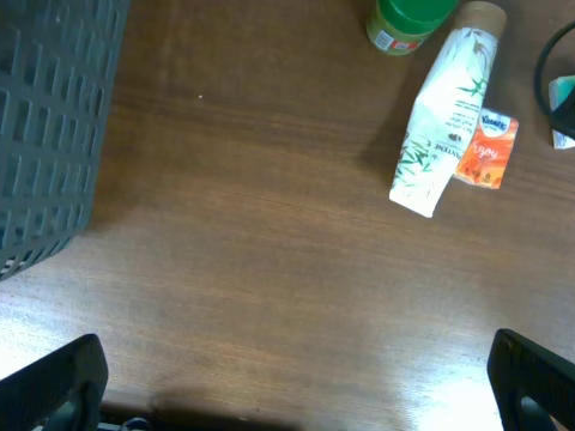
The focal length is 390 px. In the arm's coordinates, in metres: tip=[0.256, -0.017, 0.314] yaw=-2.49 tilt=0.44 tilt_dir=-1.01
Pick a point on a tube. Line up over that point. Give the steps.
Tube: at (449, 97)
Spot straight below the gripper: (286, 241)
Offset right in the image: about 0.160 m
Offset up in the image: about 0.149 m
Image right, in the arm's axes = (cos(yaw), sin(yaw)) = (cos(-2.49), sin(-2.49)) = (-0.795, -0.606)
Image up, in the arm's axes = (-sin(yaw), cos(yaw)) = (0.606, -0.795)
Move = offset right * image right + offset up * image up = 0.160 * (-0.795, -0.606) + 0.149 * (0.606, -0.795) = (-0.037, -0.215) m
New position = tip + move = (0.256, -0.017) + (-0.037, -0.215) = (0.219, -0.232) m
Length of the move = sqrt((-0.037)^2 + (-0.215)^2) = 0.218 m
Lined up already (within 0.02 m)? 0.218 >= 0.02, so no
